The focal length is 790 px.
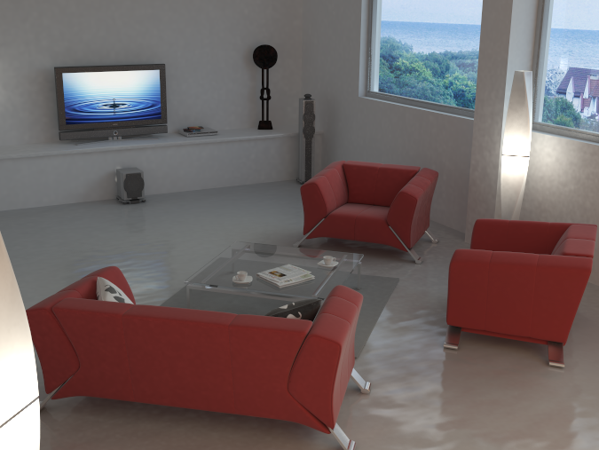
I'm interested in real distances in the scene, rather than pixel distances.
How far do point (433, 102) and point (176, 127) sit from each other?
11.5 feet

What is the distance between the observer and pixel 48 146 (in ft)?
30.6

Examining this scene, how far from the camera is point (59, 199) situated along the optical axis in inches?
365

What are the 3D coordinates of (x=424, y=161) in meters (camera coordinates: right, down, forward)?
(1.40, -0.70, 8.82)

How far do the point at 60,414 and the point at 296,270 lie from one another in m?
2.22

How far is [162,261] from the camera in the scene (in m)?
7.33

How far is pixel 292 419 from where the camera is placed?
427 cm

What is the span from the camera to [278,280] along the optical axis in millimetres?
5917

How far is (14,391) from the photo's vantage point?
2531 millimetres

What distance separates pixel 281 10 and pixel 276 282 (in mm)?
5842

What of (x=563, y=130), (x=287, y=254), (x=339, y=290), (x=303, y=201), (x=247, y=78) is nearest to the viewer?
(x=339, y=290)

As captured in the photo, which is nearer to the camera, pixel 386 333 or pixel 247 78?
pixel 386 333

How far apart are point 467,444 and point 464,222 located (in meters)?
4.23

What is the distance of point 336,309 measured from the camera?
440 cm

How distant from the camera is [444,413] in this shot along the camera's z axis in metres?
4.70

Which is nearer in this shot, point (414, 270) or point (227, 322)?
point (227, 322)

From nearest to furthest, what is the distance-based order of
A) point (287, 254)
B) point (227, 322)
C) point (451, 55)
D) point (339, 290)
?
point (227, 322) → point (339, 290) → point (287, 254) → point (451, 55)

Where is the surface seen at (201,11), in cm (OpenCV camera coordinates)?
(-126, -275, 1016)

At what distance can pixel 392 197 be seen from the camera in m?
7.91

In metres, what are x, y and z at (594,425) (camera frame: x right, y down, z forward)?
(1.71, 1.16, 4.59)

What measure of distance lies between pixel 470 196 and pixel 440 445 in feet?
12.9

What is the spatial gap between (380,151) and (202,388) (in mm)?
5766

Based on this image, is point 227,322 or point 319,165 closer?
point 227,322
